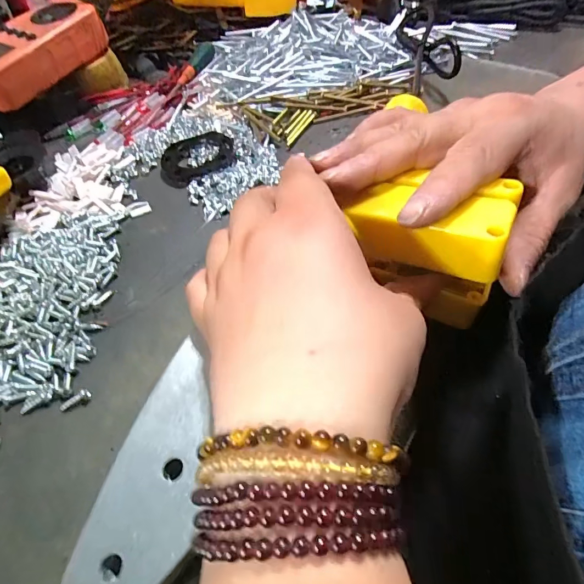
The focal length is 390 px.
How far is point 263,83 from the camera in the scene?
0.371 metres

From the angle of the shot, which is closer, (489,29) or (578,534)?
(578,534)

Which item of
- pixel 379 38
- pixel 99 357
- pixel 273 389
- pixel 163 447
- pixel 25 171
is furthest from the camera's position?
pixel 379 38

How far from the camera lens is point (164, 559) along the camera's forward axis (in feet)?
0.434

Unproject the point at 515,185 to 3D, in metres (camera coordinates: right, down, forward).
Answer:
(0.098, -0.047, 0.171)

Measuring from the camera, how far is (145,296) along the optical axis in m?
0.231

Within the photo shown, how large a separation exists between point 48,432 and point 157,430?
0.065m

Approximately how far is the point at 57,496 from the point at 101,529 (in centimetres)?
4.0

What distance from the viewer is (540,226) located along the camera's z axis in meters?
0.190

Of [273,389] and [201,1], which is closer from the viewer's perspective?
[273,389]

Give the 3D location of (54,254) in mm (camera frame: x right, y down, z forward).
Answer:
(-152, -24, 249)

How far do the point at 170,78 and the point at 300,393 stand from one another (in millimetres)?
411

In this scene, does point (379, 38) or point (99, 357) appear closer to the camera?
point (99, 357)

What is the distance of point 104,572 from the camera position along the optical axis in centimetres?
13.2

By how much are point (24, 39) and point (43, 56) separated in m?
0.015

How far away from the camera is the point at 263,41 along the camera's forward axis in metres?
0.412

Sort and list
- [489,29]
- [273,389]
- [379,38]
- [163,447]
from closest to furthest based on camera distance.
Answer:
1. [273,389]
2. [163,447]
3. [379,38]
4. [489,29]

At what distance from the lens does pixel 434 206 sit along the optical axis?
0.503 ft

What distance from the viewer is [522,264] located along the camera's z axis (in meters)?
0.188

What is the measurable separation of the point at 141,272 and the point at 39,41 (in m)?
0.246

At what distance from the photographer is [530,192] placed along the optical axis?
0.196 meters

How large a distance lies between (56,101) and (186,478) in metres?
0.368

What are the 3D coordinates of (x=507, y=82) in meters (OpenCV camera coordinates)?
(0.217, -0.211, 0.391)
